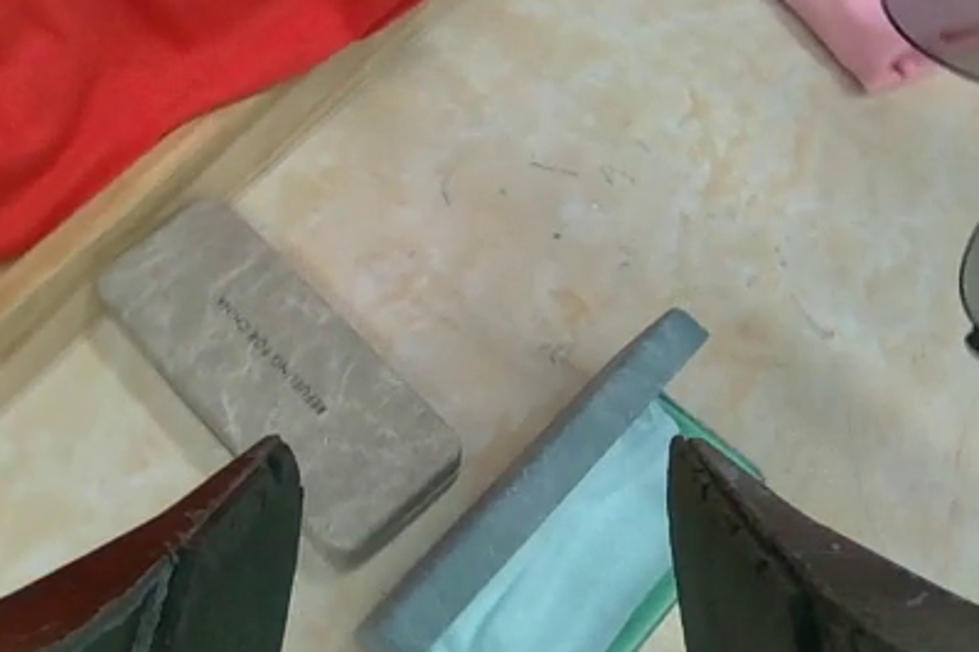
Does the pale wiping cloth @ (552, 611) sit on the left-hand side of the gripper in this picture?
A: Yes
B: No
Answer: B
Depth reading at the pale wiping cloth @ (552, 611)?
A: 9.8 cm
B: 15.3 cm
C: 37.5 cm
D: 23.9 cm
Answer: C
